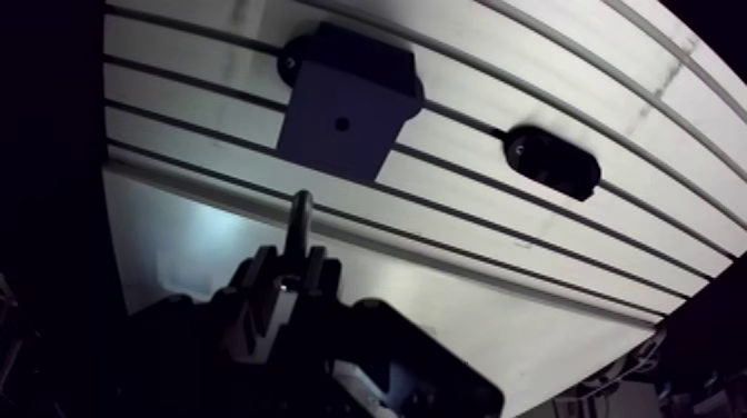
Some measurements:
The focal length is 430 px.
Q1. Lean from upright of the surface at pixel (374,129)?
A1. 89 deg.

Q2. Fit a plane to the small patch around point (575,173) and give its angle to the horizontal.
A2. 69 deg.

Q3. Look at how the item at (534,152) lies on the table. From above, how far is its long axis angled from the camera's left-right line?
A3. 7 deg.

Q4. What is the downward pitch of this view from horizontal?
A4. 48 deg.

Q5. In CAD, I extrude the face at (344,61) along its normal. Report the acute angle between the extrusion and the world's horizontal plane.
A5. 3 deg.

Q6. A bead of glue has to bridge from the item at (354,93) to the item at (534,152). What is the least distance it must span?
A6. 85 millimetres.

